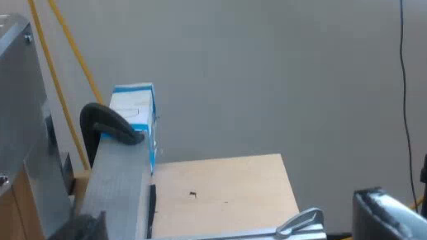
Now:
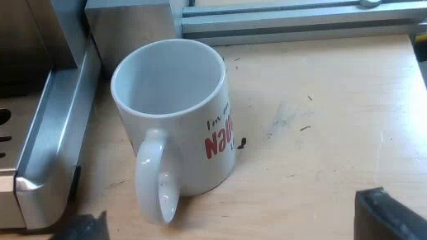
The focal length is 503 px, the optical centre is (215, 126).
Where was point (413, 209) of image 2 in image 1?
out of view
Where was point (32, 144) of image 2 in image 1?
out of view
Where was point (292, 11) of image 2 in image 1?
out of view
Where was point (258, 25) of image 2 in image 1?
out of view
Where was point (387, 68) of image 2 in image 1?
out of view
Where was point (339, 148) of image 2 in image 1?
out of view
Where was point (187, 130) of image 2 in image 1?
out of view
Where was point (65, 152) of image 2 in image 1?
out of view
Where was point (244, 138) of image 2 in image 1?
out of view
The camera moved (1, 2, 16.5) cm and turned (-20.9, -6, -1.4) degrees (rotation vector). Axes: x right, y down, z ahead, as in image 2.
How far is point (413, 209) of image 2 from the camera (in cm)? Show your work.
Match in image 1: out of view, so can't triangulate
Estimated depth ≈ 37.0 cm
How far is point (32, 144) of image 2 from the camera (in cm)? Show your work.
Match in image 1: out of view, so can't triangulate
Estimated depth ≈ 37.4 cm
